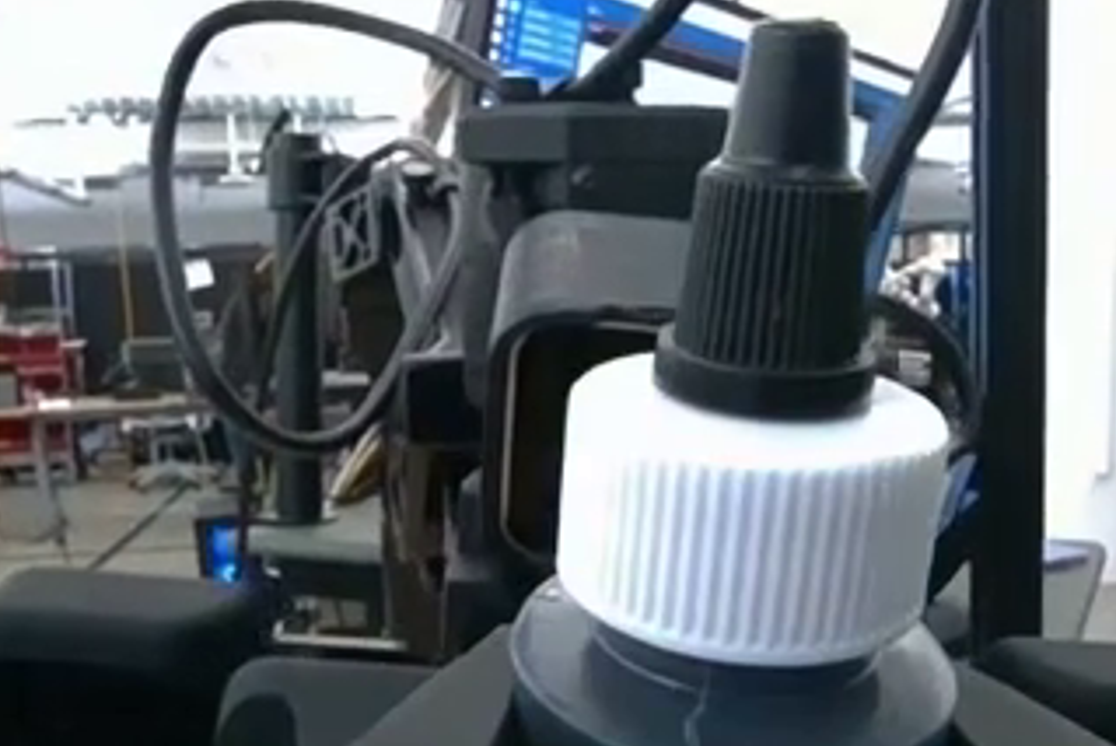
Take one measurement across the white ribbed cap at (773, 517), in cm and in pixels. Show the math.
Physical size ≈ 2.7 cm
Edge pixels: (563, 496), (932, 534)
Size in the image = √((932 - 563)² + (534 - 496)²) = 371 px
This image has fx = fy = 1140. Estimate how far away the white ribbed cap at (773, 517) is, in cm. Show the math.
Depth = focal length × physical size / size in the image = 1140 × 2.7 / 371 = 8.3 cm
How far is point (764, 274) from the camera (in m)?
0.08
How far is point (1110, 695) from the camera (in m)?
0.16
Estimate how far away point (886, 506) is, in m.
0.08
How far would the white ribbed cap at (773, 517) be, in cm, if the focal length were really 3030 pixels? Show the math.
Depth = focal length × physical size / size in the image = 3030 × 2.7 / 371 = 22.1 cm
